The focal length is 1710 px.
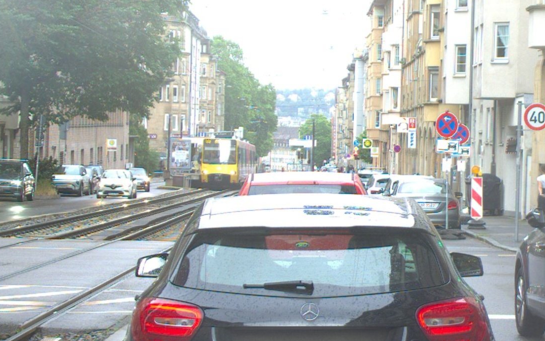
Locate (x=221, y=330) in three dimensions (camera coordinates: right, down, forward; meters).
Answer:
(-0.22, 0.68, 7.36)

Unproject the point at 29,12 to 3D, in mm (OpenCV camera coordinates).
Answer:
(-7561, -4867, 53585)

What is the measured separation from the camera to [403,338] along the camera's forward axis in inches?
288

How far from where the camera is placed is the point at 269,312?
24.0 feet

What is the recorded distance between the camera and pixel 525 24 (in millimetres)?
55544

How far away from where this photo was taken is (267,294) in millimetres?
7356

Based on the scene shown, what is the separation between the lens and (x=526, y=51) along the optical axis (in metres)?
55.5

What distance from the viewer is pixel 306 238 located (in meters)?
7.53

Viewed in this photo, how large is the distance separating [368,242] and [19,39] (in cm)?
4839

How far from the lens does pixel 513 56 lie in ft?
184

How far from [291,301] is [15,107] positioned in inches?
2905

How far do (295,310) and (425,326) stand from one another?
0.56 meters

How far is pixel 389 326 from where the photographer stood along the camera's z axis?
7365mm

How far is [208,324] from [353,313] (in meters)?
0.63

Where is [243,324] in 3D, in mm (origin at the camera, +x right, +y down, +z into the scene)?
(-123, 656, 7335)

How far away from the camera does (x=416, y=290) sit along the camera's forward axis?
7.35 metres
